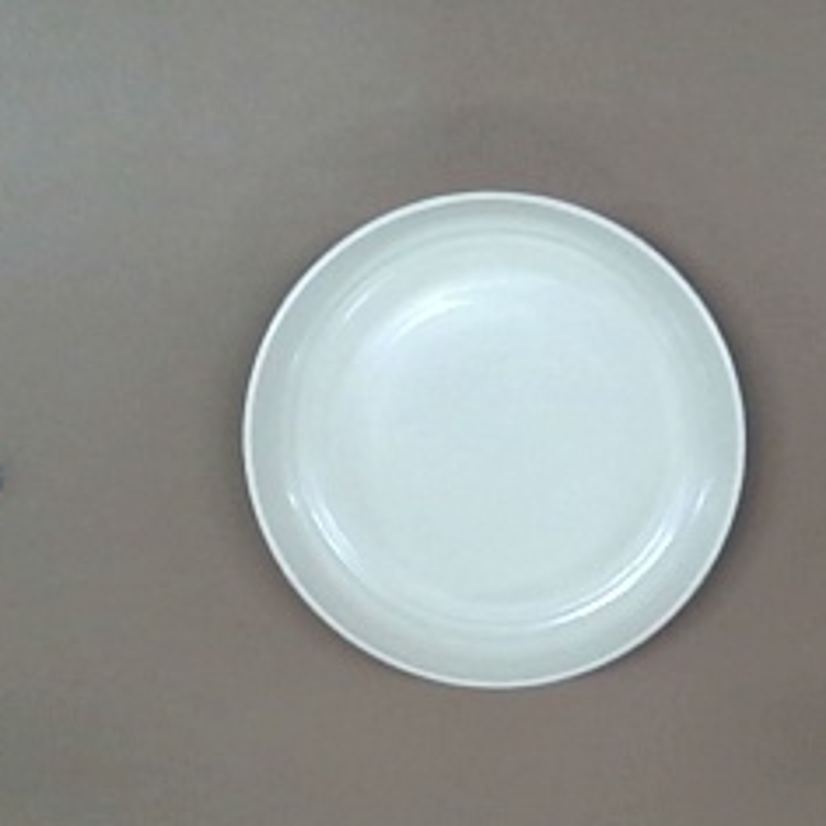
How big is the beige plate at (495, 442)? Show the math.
Physical size ≈ 20.0 cm
Opposite edges: (243, 441), (747, 441)
Apparent size = 747 - 243 = 504 px
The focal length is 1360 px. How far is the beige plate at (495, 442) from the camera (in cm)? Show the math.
Distance from the camera = focal length × physical size / apparent size = 1360 × 20.0 / 504 = 54.0 cm
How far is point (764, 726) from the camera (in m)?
0.578
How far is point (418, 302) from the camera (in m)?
0.546
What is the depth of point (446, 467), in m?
0.558
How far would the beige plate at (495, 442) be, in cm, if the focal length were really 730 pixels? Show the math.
Distance from the camera = focal length × physical size / apparent size = 730 × 20.0 / 504 = 29.0 cm
